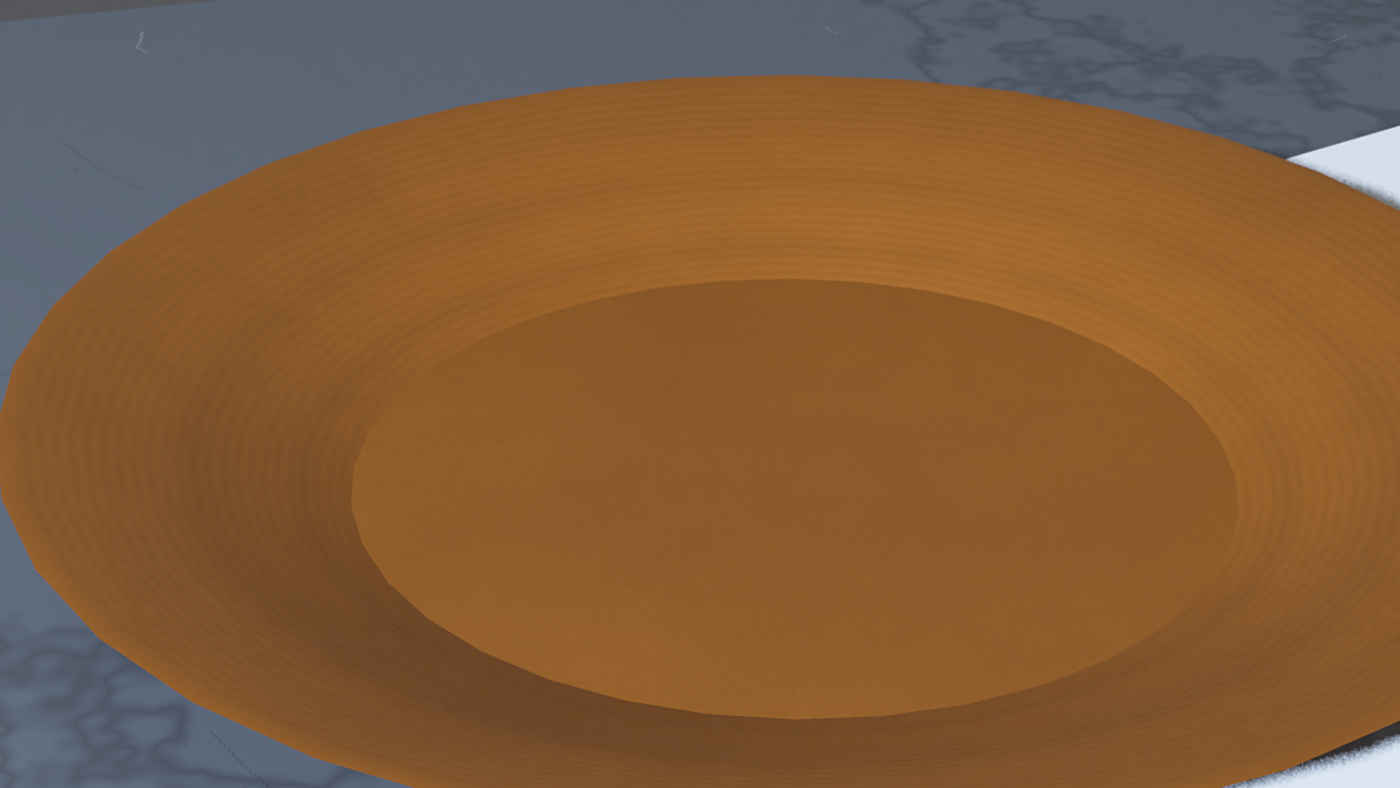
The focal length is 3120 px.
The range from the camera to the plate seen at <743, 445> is 0.423m.
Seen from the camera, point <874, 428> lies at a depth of 0.427m.
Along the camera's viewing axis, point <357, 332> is 0.444m out.
